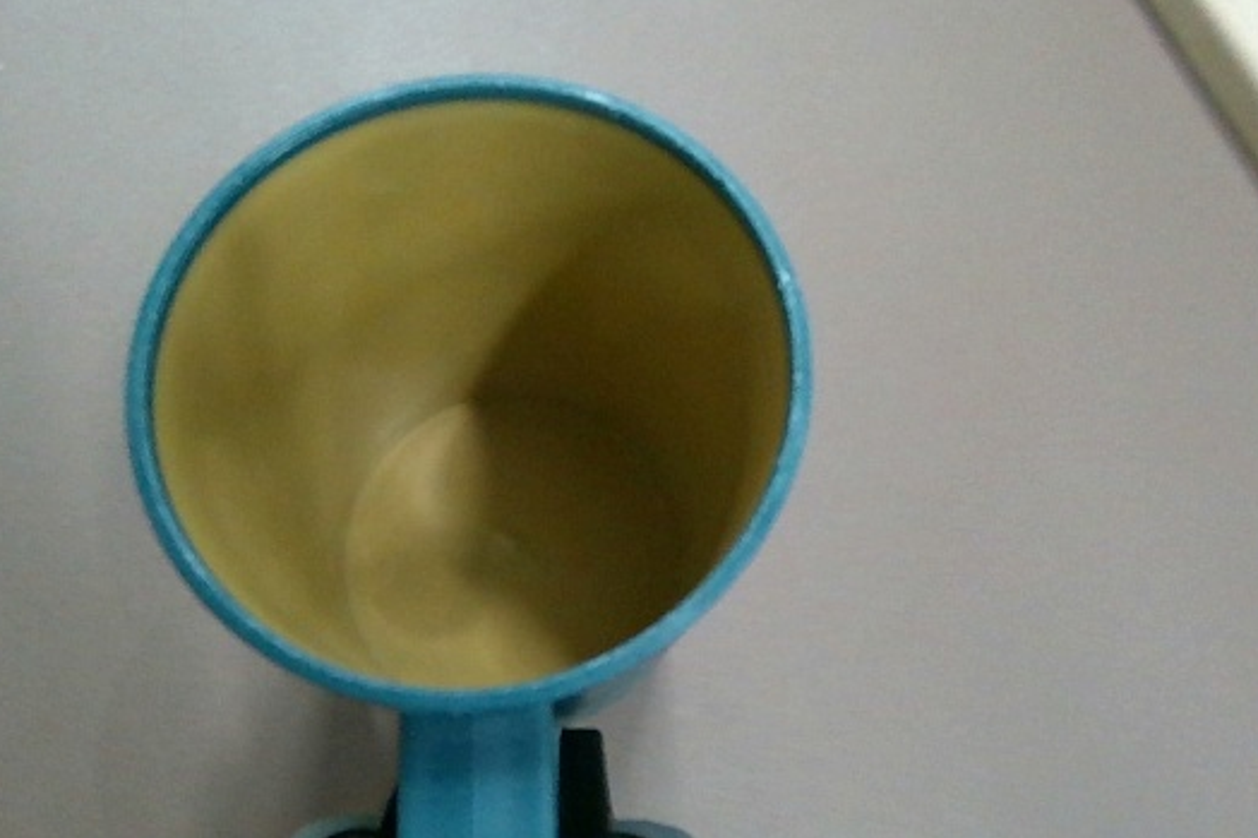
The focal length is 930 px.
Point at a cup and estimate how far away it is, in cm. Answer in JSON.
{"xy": [471, 366], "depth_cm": 18.3}
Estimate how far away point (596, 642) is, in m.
0.186
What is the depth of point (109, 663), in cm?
20.0
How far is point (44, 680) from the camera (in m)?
0.197
